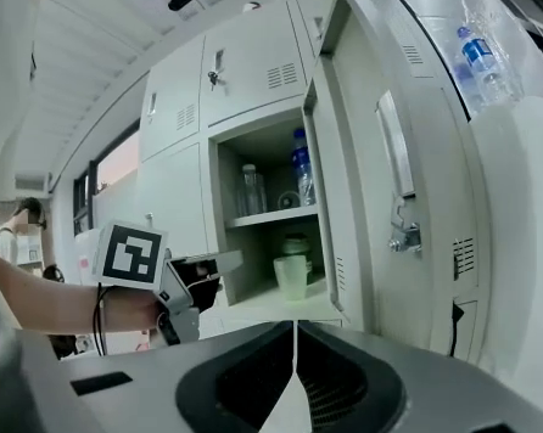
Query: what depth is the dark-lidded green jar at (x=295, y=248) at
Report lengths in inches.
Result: Its depth is about 19.9 inches.
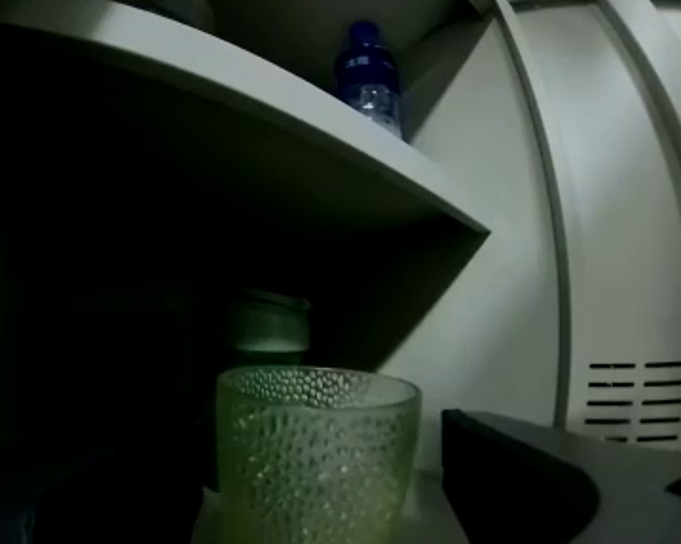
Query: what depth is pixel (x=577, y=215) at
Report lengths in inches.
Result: Its depth is about 6.1 inches.
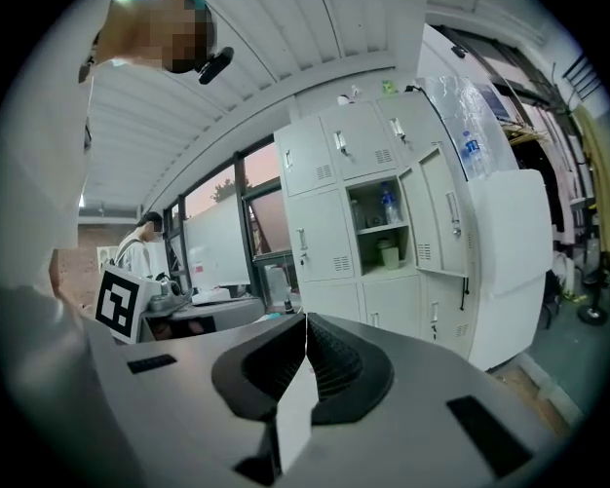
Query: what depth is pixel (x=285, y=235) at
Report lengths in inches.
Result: Its depth is about 64.8 inches.
